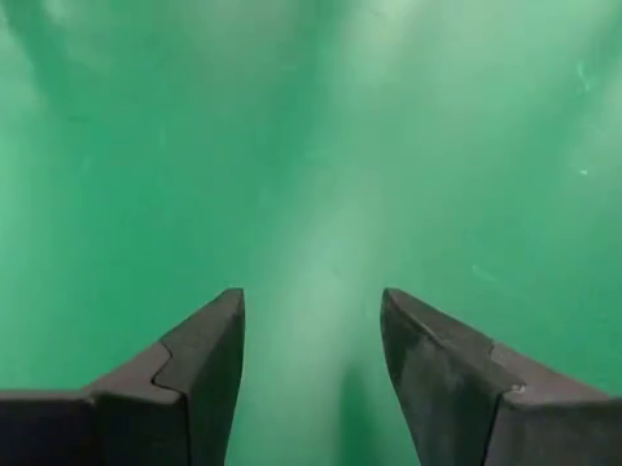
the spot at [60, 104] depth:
171mm
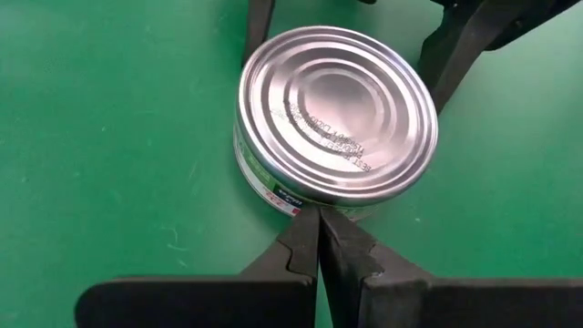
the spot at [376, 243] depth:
72mm
